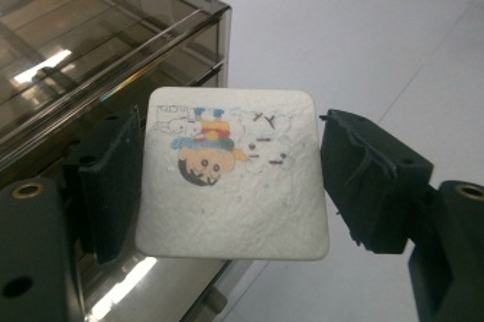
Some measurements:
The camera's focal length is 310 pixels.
Planning a pinch grasp: is the white square coaster narrower than the 30 mm finger gap? Yes or no?

no

So how far away from us is the white square coaster in this picture? I need it in mm. Roughly is fine.

87

